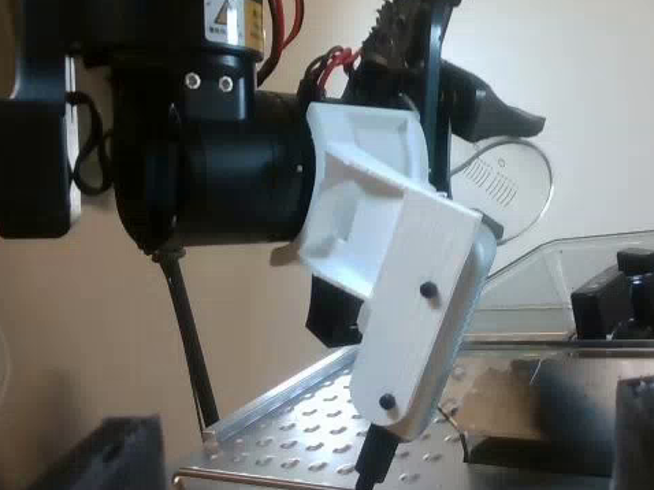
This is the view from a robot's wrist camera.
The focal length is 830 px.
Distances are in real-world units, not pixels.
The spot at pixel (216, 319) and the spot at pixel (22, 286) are 75cm apart.
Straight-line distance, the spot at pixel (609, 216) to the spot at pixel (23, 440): 184cm.
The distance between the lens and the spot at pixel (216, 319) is 165cm.
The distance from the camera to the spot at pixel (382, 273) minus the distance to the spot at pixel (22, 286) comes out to -188cm.
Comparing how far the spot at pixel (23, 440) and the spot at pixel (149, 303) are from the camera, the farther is the spot at pixel (23, 440).
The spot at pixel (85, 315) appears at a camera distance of 201cm.
